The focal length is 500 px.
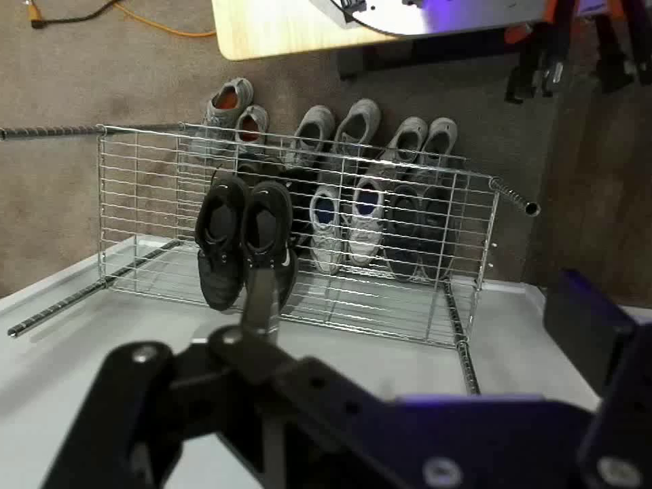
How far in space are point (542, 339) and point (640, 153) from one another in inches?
28.96

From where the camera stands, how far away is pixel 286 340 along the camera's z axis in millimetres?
1198

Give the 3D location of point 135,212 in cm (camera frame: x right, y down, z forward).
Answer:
(-72.0, -12.2, 188.0)

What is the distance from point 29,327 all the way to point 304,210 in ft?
2.60

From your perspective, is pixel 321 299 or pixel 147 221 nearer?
pixel 321 299

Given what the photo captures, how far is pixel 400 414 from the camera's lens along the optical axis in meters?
0.08

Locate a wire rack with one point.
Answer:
[468,225]

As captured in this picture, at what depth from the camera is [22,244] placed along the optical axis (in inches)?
77.96

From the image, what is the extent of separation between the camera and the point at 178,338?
3.857 feet

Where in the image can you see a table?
(265, 34)

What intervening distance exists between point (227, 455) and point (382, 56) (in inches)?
50.02

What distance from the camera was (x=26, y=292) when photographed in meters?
1.34

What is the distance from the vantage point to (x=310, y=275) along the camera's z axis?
64.40 inches

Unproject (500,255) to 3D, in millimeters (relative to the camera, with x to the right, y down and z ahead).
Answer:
(603, 37, 1730)

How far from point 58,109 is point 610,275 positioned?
2.04m

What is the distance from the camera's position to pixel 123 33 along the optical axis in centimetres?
172.0

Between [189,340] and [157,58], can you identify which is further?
[157,58]

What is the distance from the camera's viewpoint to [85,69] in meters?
1.77

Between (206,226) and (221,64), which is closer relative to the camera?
(206,226)
